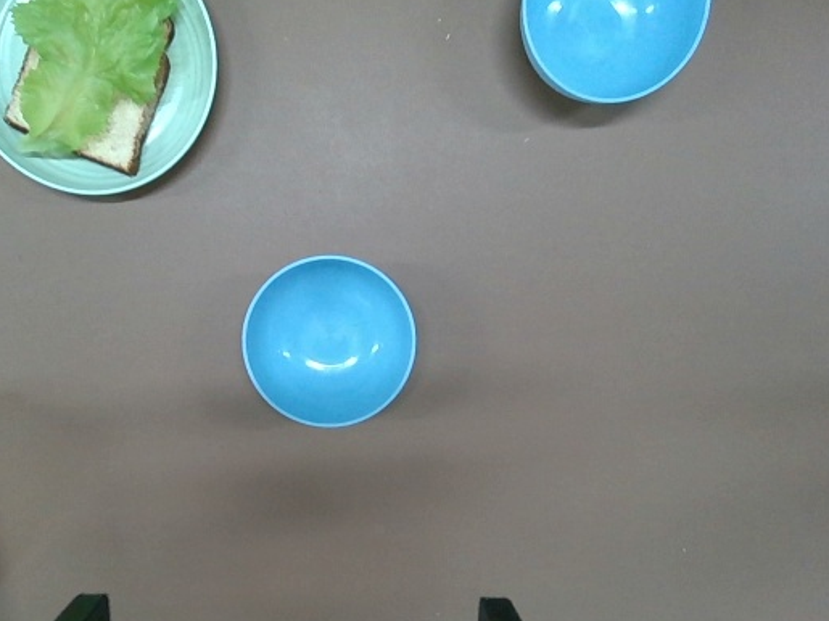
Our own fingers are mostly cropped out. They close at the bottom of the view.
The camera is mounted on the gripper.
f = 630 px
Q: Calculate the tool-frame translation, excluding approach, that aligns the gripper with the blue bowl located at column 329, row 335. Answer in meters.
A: 0.003 meters to the right and 0.064 meters up.
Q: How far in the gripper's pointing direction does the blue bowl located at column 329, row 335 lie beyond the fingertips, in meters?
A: Roughly 0.364 meters.
